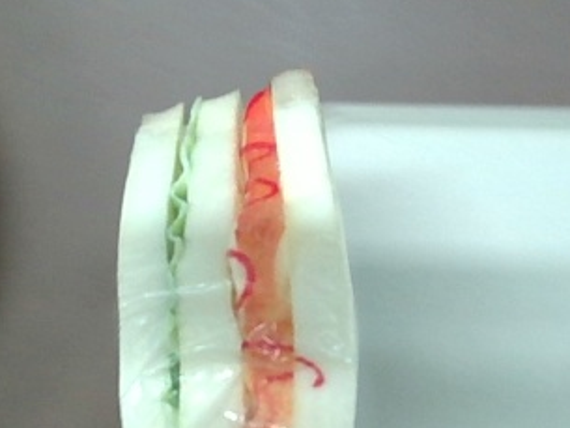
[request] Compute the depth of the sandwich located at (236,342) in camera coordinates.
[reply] 141 mm
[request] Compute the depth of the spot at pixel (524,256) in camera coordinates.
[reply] 349 mm
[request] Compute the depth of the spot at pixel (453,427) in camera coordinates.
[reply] 360 mm
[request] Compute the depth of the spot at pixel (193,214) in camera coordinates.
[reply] 160 mm
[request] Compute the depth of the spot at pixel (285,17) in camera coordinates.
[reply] 344 mm
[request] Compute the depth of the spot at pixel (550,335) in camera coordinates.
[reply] 352 mm
